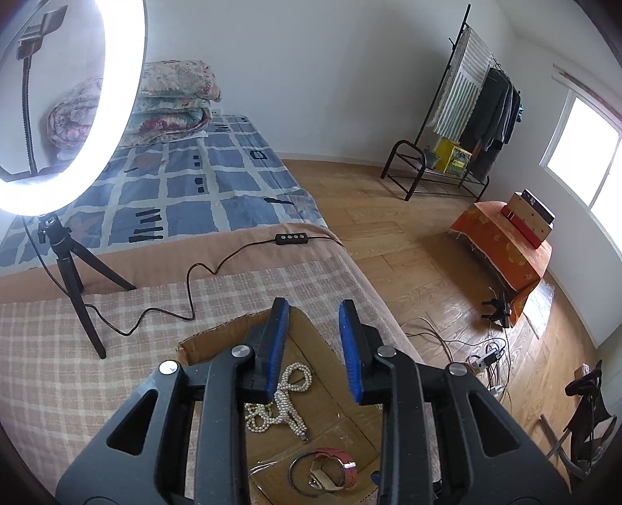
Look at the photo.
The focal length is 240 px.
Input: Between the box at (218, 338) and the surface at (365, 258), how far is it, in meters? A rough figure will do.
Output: 0.86 meters
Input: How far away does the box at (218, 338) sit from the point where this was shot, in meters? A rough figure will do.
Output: 0.26 meters
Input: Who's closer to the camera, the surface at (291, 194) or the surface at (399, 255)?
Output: The surface at (291, 194)
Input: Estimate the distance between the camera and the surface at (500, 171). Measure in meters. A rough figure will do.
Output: 2.05 meters
